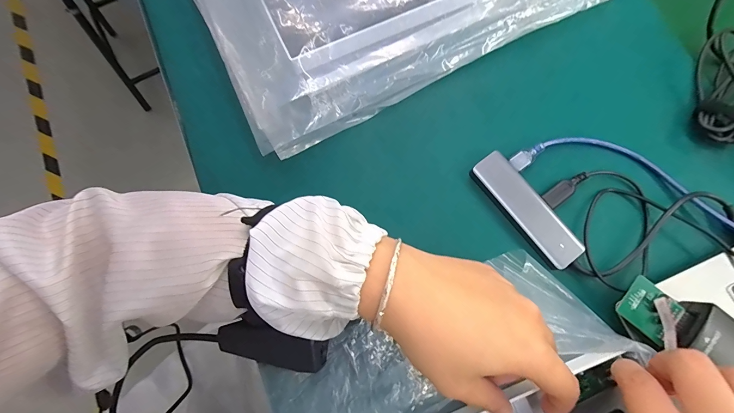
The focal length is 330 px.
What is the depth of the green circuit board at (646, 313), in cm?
22.2
